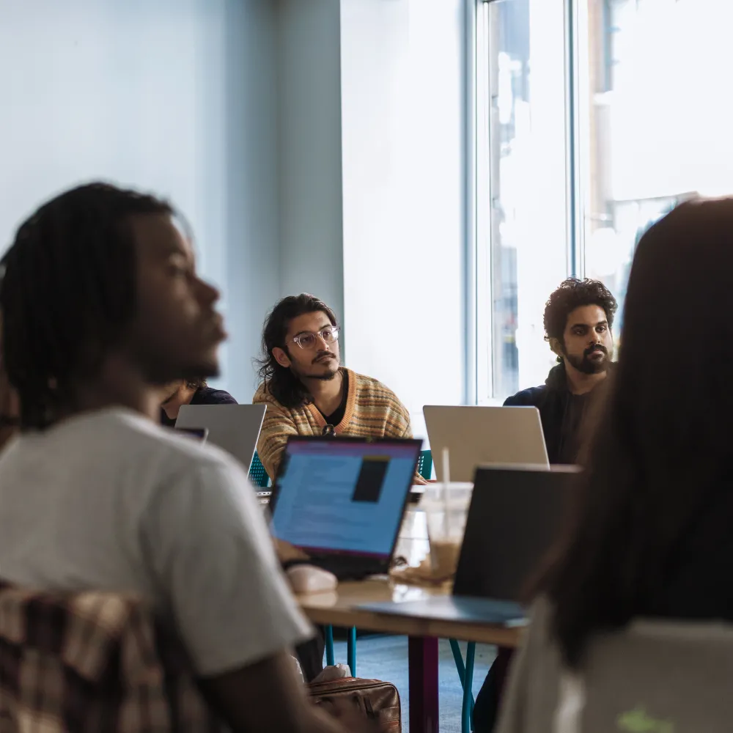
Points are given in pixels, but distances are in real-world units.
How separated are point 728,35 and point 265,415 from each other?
239 cm

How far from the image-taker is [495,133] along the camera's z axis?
17.4 ft

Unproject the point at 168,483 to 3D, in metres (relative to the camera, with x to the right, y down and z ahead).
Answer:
(-0.18, 0.11, 1.00)

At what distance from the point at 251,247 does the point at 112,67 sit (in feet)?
3.31

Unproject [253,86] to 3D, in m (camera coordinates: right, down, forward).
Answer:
(-0.54, -1.32, 5.14)

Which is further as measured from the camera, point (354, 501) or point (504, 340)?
point (504, 340)

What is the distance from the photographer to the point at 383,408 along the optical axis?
3.67 m

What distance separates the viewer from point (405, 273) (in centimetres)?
509

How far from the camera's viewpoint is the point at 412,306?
16.8ft

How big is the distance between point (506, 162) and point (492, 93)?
1.21ft

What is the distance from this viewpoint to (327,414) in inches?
143

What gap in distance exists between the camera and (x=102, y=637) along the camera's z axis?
94 cm

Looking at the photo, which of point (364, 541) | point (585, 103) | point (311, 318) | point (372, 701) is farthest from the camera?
point (585, 103)

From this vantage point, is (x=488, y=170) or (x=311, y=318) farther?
(x=488, y=170)

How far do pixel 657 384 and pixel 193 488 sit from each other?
16.7 inches

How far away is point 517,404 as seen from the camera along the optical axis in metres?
3.60

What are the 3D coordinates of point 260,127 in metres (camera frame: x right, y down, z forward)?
(-0.50, -1.13, 5.17)

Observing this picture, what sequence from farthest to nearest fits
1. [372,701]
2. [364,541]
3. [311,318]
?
[311,318] → [372,701] → [364,541]

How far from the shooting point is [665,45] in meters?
4.47

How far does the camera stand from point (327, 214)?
497cm

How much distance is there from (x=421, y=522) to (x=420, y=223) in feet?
9.36

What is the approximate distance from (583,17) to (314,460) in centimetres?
354
